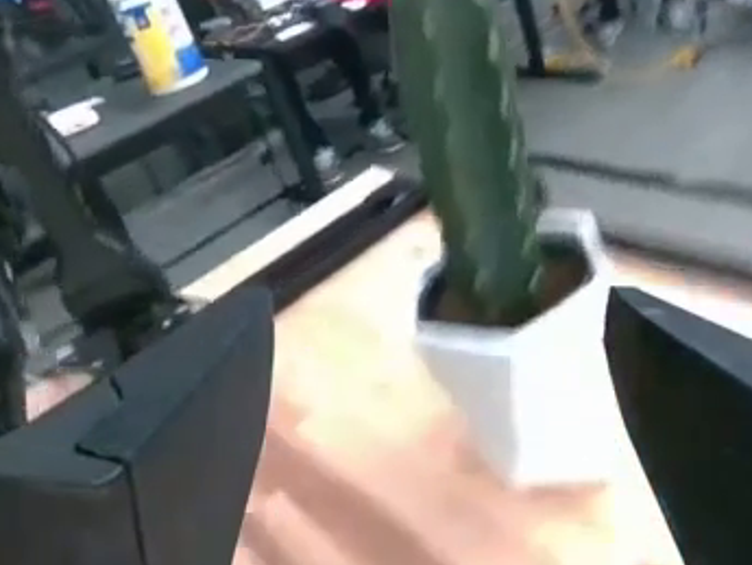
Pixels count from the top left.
the cactus at (454, 73) forward offset from the fingertips along the gripper's pointing direction	11 inches
lateral move to align with the cactus at (454, 73)	1 inch right
